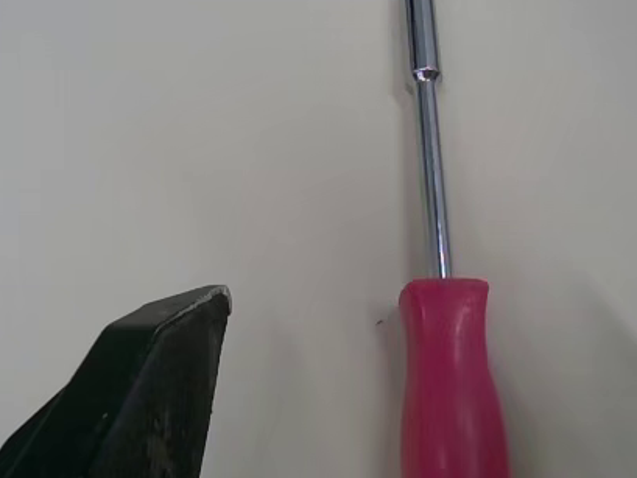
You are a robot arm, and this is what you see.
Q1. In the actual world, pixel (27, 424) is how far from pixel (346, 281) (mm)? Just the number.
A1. 81

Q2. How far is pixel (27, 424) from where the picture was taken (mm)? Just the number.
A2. 65

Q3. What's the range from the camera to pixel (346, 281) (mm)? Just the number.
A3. 137

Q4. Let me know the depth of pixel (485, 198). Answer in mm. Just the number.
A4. 144

